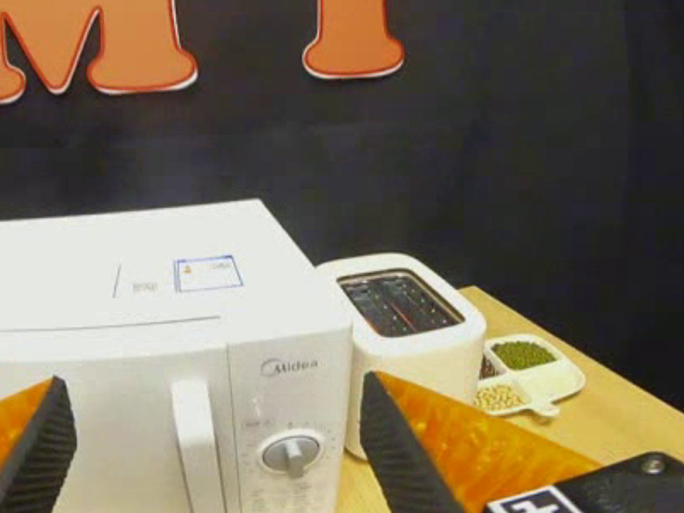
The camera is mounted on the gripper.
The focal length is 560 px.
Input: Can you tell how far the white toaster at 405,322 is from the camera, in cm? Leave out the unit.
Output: 43.1
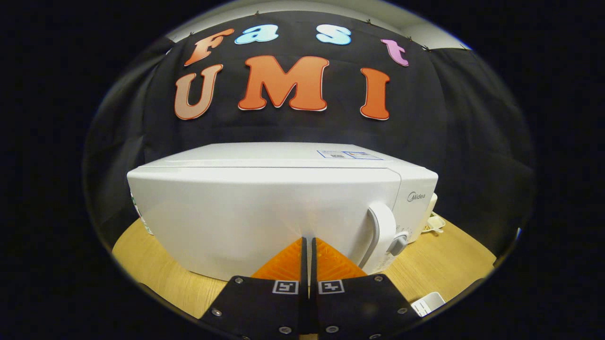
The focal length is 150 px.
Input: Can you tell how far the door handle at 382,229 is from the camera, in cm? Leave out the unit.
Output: 11.8
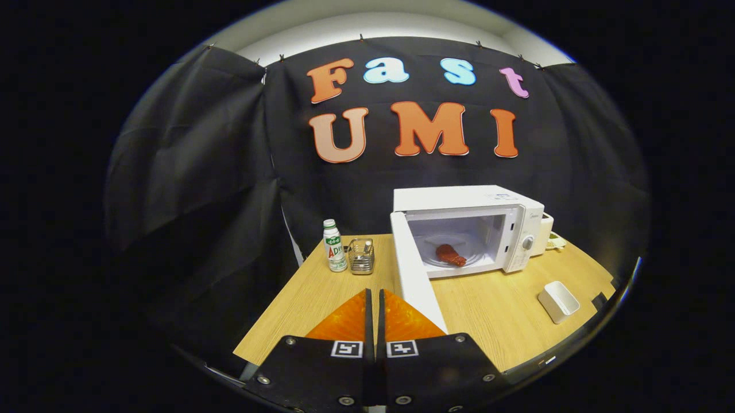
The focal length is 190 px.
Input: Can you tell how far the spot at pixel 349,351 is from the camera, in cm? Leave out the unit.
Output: 6.1
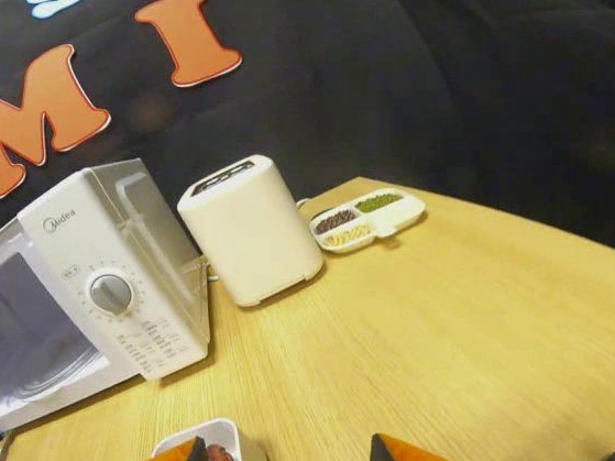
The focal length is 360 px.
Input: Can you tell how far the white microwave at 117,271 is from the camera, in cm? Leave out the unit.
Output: 26.9
